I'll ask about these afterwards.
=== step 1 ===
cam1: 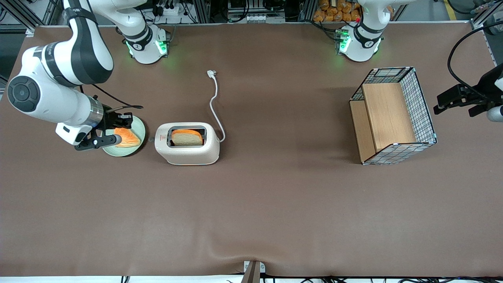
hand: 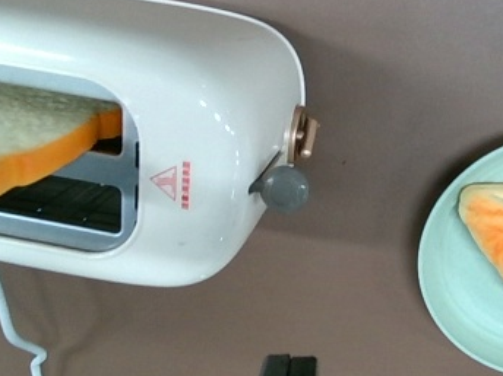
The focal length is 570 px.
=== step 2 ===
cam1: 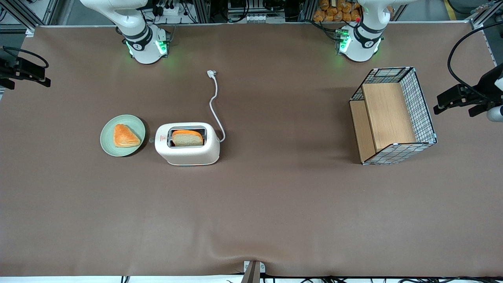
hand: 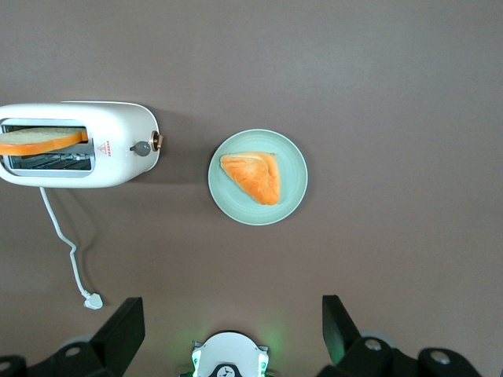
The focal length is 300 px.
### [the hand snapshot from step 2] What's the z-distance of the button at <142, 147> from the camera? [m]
0.473

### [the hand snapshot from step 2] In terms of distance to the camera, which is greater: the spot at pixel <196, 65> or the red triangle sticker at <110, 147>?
spot at pixel <196, 65>

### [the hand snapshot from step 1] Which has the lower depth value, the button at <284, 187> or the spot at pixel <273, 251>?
button at <284, 187>

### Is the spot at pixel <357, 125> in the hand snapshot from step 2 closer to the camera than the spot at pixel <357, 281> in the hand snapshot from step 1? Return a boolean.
False

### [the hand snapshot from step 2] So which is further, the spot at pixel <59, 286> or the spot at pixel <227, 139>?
spot at pixel <59, 286>

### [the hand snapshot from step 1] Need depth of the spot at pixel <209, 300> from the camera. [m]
0.486

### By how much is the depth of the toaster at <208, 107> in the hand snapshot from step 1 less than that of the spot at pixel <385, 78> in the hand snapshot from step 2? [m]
0.311

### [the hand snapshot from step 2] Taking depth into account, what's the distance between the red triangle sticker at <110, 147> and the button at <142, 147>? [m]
0.046

